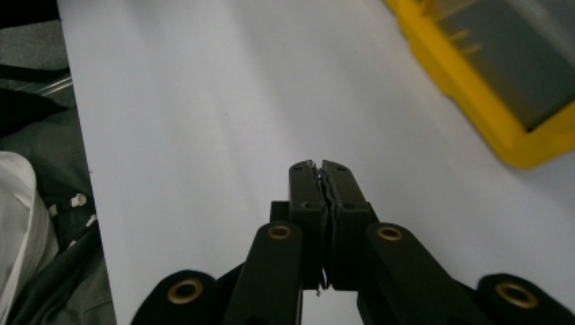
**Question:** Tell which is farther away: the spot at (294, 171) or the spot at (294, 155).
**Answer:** The spot at (294, 155)

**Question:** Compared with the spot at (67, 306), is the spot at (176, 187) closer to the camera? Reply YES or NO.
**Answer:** YES

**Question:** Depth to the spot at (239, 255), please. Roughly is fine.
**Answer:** 0.21 meters

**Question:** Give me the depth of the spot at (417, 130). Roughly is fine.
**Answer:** 0.22 meters

